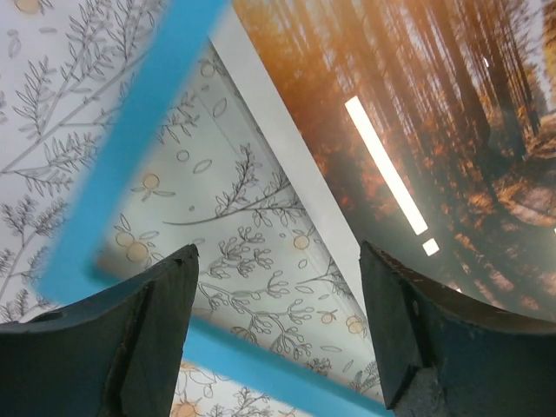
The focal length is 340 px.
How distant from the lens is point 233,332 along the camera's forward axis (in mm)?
210

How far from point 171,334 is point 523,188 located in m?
0.20

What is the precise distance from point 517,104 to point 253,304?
18.5 centimetres

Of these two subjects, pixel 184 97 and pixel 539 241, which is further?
pixel 539 241

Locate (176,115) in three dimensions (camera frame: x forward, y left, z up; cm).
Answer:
(17.4, 5.4, 4.8)

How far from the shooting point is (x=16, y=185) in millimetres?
177

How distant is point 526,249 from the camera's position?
20.5cm

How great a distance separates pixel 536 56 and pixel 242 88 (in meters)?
0.15

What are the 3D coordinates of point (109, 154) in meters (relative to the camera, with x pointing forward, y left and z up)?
(0.157, 0.080, 0.026)

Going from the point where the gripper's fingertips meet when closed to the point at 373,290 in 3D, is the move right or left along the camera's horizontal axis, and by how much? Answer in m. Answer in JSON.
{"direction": "right", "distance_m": 0.036}

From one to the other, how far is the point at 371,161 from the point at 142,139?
116 mm

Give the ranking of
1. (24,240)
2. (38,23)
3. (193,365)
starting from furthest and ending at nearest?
(193,365) → (24,240) → (38,23)

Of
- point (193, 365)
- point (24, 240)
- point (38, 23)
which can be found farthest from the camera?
point (193, 365)

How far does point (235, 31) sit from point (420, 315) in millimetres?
146

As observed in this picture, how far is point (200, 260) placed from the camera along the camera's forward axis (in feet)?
0.64

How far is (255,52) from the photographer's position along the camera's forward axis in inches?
6.45

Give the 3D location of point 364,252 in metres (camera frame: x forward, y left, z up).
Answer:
(0.143, -0.034, -0.018)

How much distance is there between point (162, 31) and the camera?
146 millimetres

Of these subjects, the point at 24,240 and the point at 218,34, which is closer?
the point at 218,34

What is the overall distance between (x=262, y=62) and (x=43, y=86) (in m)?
0.11

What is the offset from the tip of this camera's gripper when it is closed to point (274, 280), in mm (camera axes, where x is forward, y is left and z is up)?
(54, 3, -22)

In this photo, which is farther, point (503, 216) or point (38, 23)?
point (503, 216)

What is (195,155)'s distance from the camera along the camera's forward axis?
0.18m

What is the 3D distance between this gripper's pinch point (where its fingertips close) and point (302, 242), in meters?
0.05

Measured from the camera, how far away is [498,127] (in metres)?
0.18

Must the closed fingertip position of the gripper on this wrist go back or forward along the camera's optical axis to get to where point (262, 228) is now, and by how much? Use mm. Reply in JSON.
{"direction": "forward", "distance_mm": 44}

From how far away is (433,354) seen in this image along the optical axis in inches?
3.09
